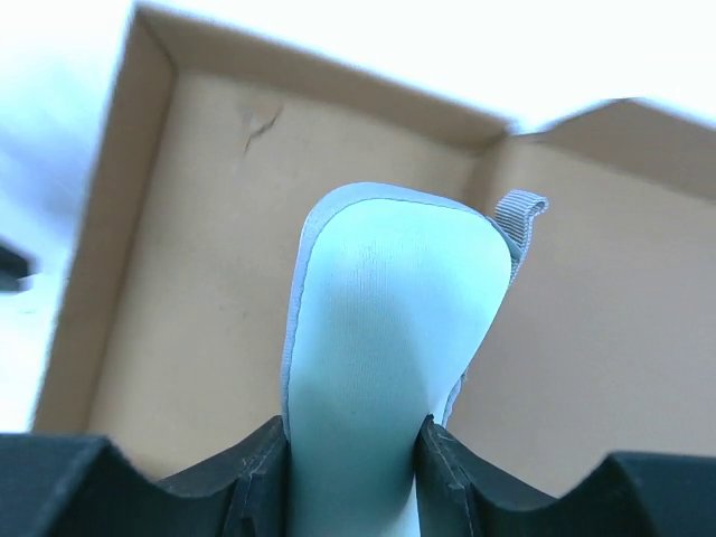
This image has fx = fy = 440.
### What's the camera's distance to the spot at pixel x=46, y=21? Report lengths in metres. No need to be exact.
0.25 m.

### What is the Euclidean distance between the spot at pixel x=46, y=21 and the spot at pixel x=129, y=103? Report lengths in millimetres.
85 mm.

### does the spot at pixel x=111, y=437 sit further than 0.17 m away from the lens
Yes.

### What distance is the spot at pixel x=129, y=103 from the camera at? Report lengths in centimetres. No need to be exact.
23 cm.

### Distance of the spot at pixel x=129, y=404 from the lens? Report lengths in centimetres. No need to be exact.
29 cm.

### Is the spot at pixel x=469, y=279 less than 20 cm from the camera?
Yes.

